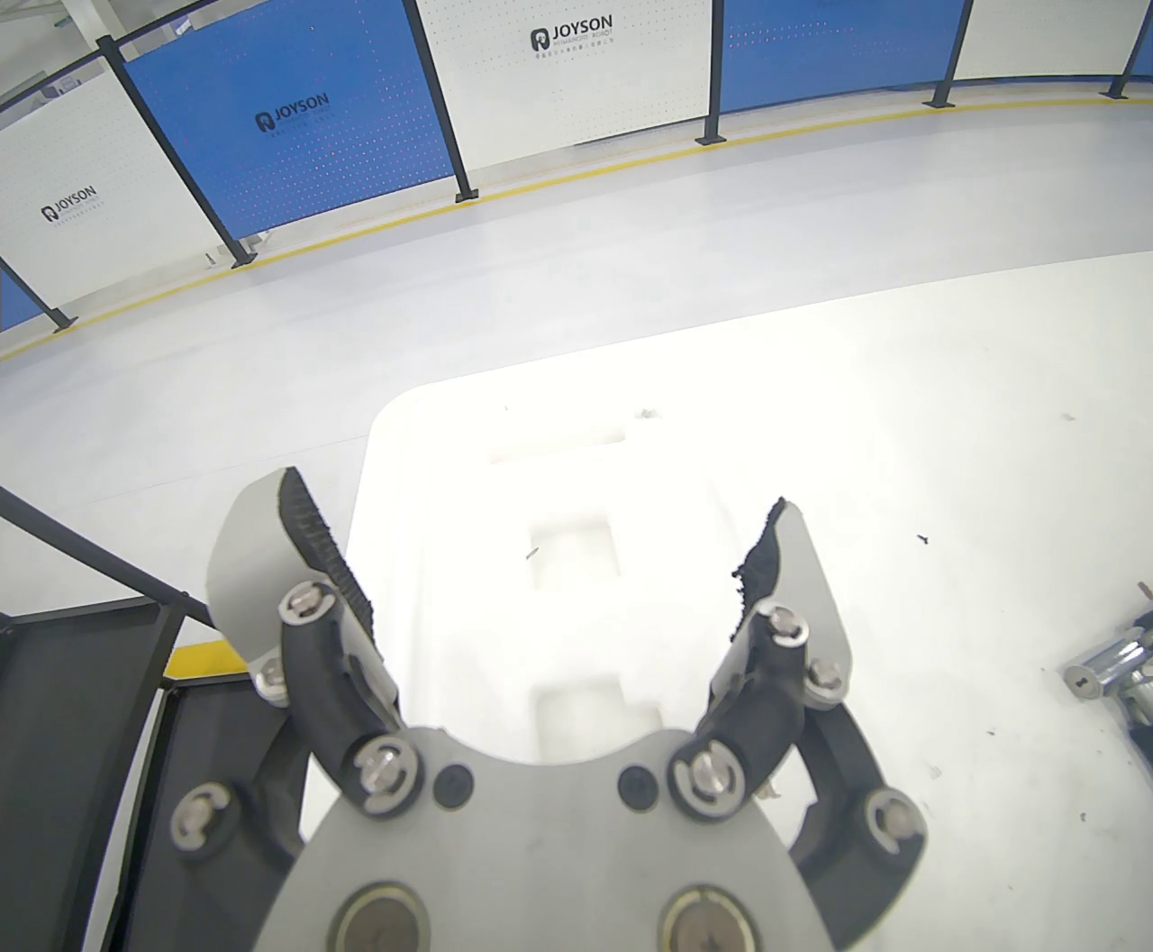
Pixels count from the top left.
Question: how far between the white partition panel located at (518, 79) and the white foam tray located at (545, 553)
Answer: 108.6 inches

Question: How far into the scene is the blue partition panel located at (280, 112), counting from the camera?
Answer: 78.5 inches

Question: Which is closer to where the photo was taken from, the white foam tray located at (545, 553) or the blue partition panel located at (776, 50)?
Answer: the white foam tray

